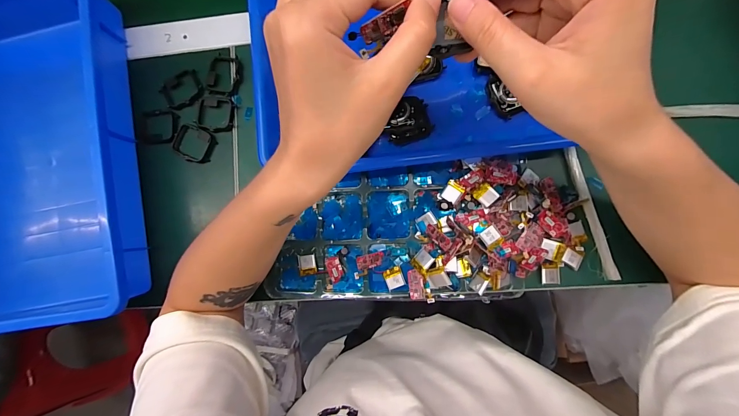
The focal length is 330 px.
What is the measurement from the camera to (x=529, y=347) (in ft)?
1.364

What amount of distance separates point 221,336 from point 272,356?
71.1cm

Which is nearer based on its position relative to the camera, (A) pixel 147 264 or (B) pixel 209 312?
(B) pixel 209 312

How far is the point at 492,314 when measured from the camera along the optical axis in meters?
0.426

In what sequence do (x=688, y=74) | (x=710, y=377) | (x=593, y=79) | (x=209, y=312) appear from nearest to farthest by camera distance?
(x=593, y=79), (x=710, y=377), (x=209, y=312), (x=688, y=74)

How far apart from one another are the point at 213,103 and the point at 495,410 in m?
0.404

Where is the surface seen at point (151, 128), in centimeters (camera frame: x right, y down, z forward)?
(-25.9, -9.5, 38.6)

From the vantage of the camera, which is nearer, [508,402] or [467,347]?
[508,402]

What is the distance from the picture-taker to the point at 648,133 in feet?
0.537

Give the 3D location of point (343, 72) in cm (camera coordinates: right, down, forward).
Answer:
(-1.2, -6.3, 15.2)

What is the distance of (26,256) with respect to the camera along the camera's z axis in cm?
42.9

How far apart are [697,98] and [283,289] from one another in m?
0.517

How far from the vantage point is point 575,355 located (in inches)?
27.67

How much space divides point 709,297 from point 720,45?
28.6 centimetres

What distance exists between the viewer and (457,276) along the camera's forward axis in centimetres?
32.4

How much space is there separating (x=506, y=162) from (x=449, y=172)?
0.180 feet

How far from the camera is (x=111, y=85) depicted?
1.157 feet

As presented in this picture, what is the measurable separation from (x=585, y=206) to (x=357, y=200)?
8.97 inches

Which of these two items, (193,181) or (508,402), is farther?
(193,181)

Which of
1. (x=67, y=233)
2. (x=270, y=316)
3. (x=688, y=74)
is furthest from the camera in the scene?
(x=270, y=316)

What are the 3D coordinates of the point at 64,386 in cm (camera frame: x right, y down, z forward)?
(-91.4, 53.5, 97.4)

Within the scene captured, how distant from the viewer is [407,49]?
0.155 metres

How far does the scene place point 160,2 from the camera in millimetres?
1305
